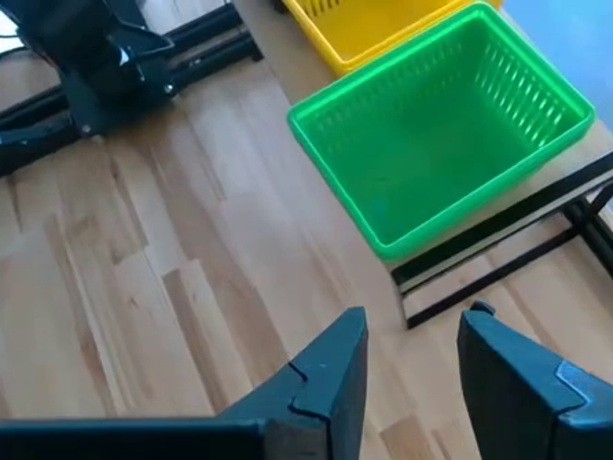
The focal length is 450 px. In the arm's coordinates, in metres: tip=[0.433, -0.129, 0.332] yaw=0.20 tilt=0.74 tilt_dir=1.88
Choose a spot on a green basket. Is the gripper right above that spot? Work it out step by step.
Green basket: pixel (440, 131)
Going straight down, the gripper lands at: (421, 396)
Gap right in the image ≈ 0.021 m
Gap up in the image ≈ 0.177 m
Image right, in the arm's axes = (cos(yaw), sin(yaw)) = (cos(0.20), sin(0.20)) = (0.980, 0.199)
Image up, in the arm's axes = (-sin(yaw), cos(yaw)) = (-0.199, 0.980)
Move = gap right * image right + gap up * image up = 0.021 * (0.980, 0.199) + 0.177 * (-0.199, 0.980) = (-0.015, 0.178) m
New position = tip + move = (0.433, -0.129) + (-0.015, 0.178) = (0.418, 0.049) m
Distance to move = sqrt((-0.015)^2 + 0.178^2) = 0.179 m
Lined up (within 0.02 m)? 0.179 >= 0.02, so no
